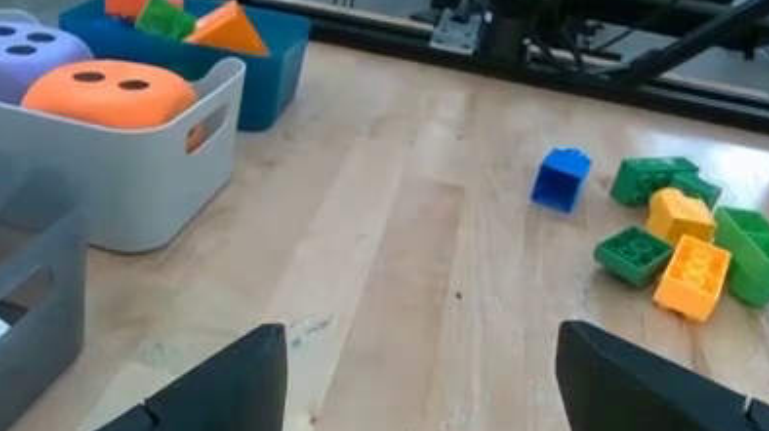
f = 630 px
which is deeper the blue bin or the green brick at (x=631, y=254) -> blue bin
Please estimate the real-world length of the blue brick at (x=565, y=166), taking its longest visible dimension. I need it in mm. -> 49
Any idea how wide the blue brick at (x=565, y=166) is? I need it in mm. -> 35
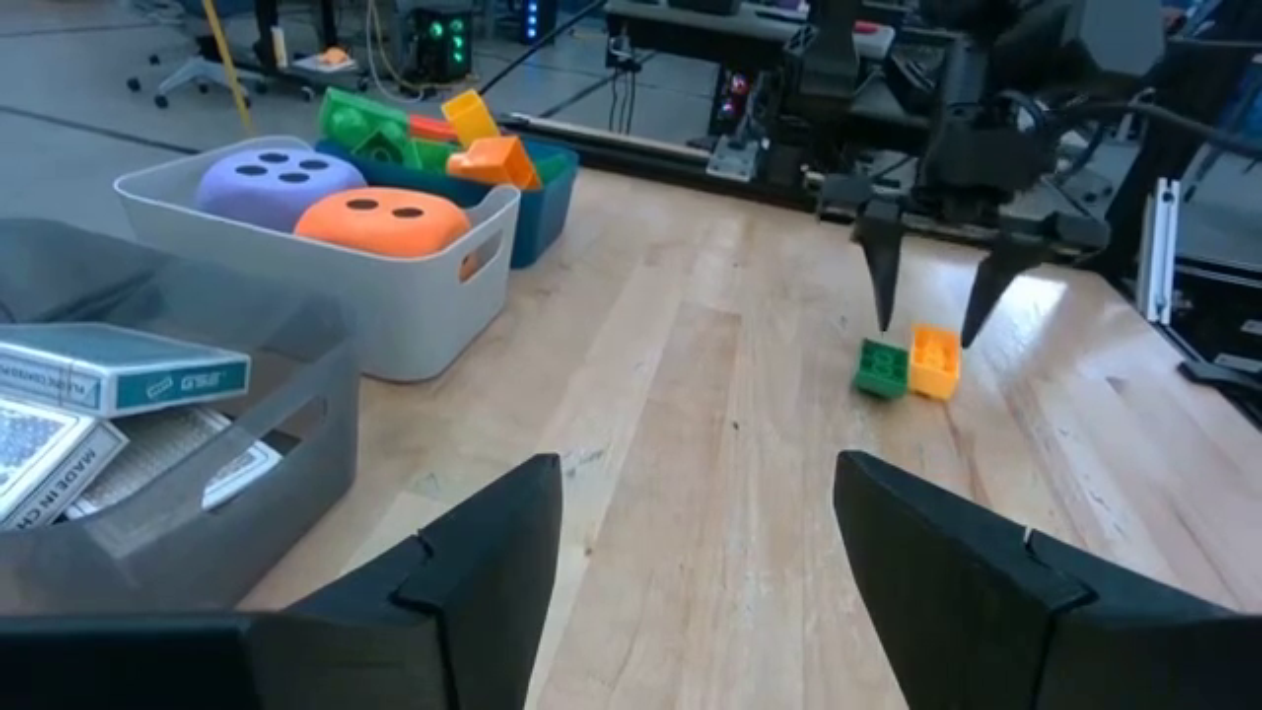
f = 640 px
which is deeper the blue bin or the green brick at (x=882, y=357) -> blue bin
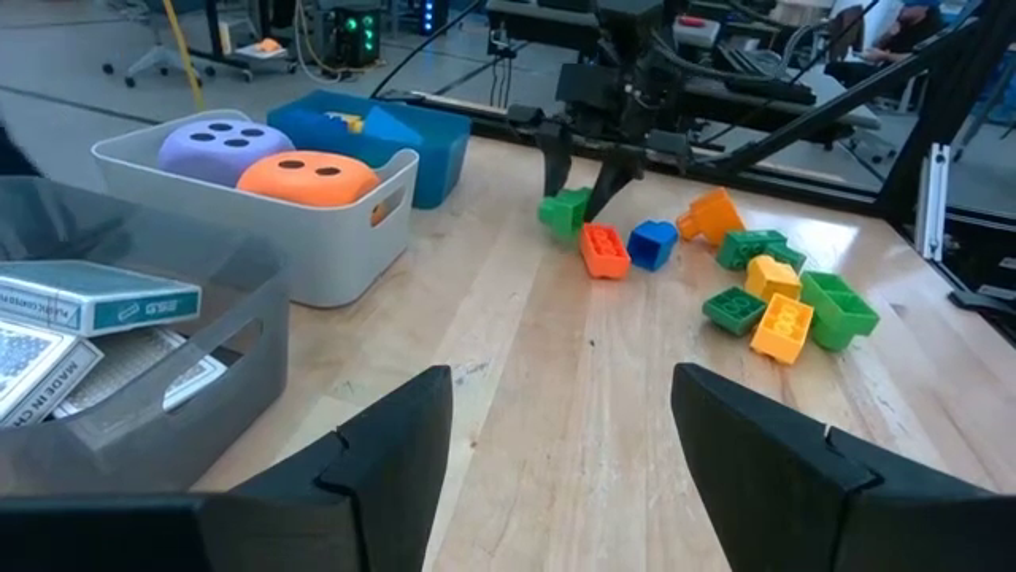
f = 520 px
which is deeper the grey bin at (x=129, y=447) or the orange brick at (x=781, y=334) -> orange brick
